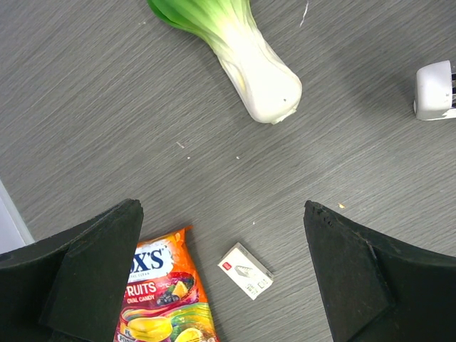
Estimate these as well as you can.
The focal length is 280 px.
Would the hand remain short of the bok choy near (x=268, y=87) following a 28 cm forward move along its axis?
Answer: nope
How far to the left or right of where the gripper is pointing is the bok choy near (x=268, y=87) (cm)?
Answer: right by 3.8 cm
